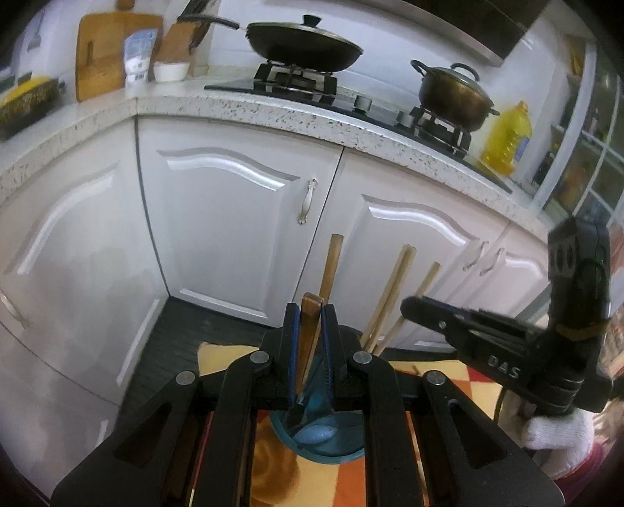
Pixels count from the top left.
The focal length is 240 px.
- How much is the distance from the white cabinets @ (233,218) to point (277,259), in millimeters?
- Approximately 150 millimeters.
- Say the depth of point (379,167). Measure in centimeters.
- Close to 40.7 centimeters.
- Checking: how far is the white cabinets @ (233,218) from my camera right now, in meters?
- About 0.522 meters.
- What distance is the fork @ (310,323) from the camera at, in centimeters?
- Roughly 11.7 centimeters from the viewpoint.
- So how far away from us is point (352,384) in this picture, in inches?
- I'd say 2.7 inches.
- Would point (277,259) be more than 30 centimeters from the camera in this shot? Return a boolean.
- true
